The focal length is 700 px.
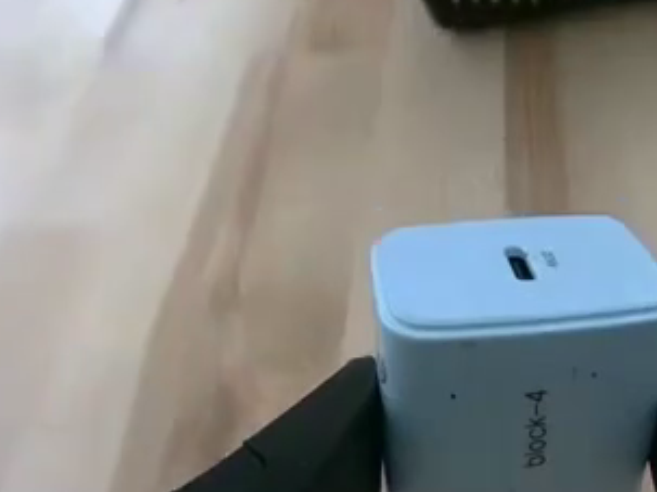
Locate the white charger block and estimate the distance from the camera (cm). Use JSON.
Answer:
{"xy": [514, 384], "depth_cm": 8.1}

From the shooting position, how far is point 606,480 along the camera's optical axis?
8.9cm

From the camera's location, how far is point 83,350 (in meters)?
0.219

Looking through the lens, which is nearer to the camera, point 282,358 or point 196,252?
point 282,358

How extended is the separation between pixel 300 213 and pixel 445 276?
142 mm

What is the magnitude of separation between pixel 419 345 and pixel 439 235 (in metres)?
0.022

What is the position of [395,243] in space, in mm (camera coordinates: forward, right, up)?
(96, 9, 0)

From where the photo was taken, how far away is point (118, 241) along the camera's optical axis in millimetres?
244

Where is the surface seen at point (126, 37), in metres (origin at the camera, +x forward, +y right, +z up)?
(0.321, -0.084, 0.089)

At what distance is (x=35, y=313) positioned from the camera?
0.234m

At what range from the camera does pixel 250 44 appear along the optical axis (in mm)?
292

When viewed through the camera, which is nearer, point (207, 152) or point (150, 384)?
point (150, 384)

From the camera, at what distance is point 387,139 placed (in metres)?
0.235

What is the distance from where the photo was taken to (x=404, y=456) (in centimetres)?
8.8

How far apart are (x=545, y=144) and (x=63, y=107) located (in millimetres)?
193

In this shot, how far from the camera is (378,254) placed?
94 millimetres

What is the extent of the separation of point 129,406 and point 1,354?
0.170ft

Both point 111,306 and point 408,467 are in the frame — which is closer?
point 408,467
